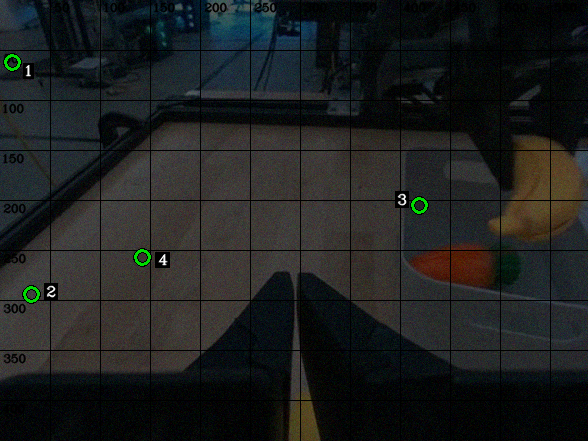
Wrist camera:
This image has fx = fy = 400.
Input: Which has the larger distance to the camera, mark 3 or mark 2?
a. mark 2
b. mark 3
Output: b
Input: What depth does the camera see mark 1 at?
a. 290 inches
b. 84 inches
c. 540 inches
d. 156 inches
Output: d
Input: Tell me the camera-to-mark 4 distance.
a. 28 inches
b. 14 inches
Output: b
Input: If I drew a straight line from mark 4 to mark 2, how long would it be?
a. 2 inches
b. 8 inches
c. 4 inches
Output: c
